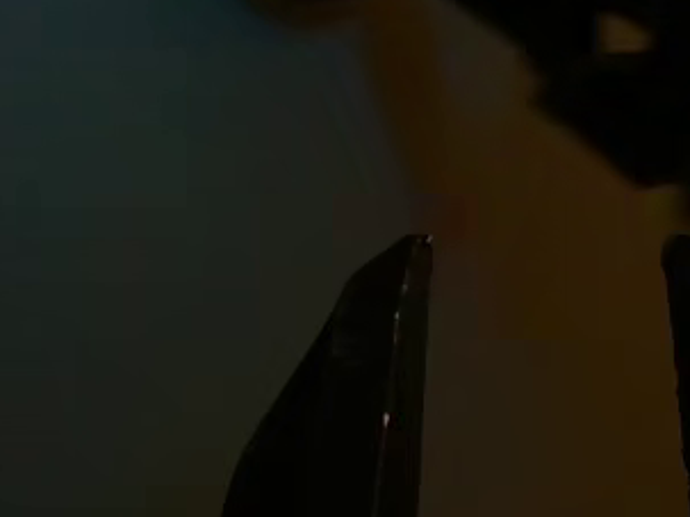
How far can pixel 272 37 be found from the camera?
0.222 m

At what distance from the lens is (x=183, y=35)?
210 millimetres

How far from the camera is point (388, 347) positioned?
0.281ft

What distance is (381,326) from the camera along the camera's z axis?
88mm

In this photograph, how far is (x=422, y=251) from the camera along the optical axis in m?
0.104
